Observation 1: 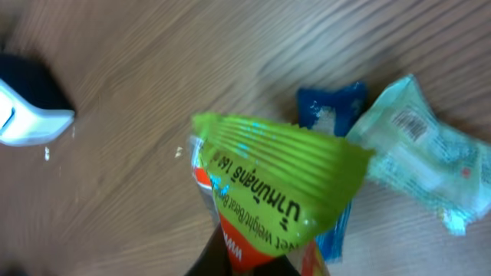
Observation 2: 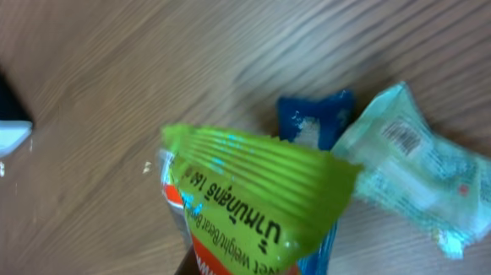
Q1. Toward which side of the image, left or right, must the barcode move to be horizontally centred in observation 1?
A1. Left

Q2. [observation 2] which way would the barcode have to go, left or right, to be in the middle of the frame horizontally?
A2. Left

